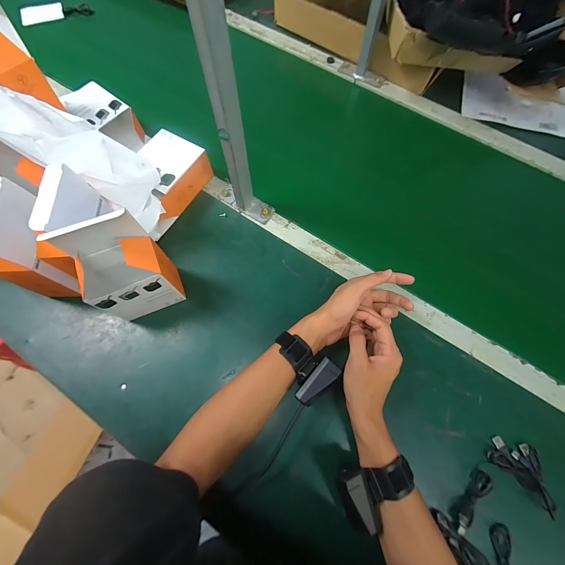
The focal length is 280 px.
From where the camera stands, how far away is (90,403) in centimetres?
40.0

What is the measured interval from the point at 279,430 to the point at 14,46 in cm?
64.4

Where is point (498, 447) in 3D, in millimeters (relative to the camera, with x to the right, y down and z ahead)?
(301, 229, 392)

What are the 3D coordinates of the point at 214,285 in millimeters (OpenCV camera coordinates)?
(-112, 6, 465)

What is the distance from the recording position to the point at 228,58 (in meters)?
0.302

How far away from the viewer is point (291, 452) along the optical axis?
390mm

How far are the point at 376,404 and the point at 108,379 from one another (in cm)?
37.7

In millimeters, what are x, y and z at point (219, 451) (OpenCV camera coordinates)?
(-74, 197, 329)

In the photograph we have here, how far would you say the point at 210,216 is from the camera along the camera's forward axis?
0.516 metres

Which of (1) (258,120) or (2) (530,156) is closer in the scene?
(2) (530,156)

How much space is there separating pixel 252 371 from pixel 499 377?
37.6 cm

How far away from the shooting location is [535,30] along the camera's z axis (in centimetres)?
50.5

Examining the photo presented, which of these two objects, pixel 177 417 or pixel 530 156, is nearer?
pixel 177 417

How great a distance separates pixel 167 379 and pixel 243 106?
66.2 cm

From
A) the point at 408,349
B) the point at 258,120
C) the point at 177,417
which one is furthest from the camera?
the point at 258,120

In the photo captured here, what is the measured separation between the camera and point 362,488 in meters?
0.322

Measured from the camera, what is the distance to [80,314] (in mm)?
448

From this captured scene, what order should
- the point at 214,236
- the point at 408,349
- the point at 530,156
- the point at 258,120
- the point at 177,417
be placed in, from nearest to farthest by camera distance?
the point at 177,417, the point at 408,349, the point at 214,236, the point at 530,156, the point at 258,120

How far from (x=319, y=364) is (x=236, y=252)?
0.238 meters

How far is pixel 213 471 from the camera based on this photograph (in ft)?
1.061

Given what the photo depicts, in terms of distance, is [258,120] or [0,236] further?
[258,120]

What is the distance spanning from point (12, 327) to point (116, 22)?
80.8cm

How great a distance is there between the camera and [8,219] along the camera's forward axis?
33.2 centimetres
